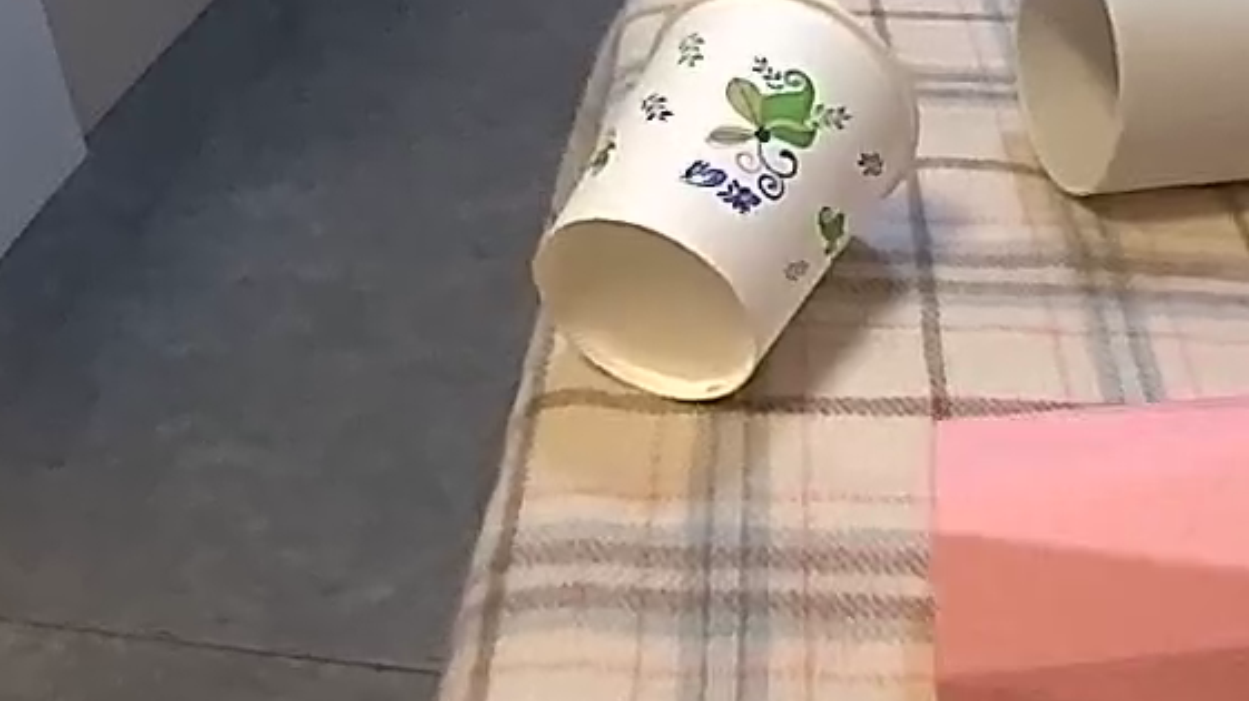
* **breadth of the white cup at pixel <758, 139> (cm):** 6
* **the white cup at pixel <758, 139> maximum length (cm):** 10
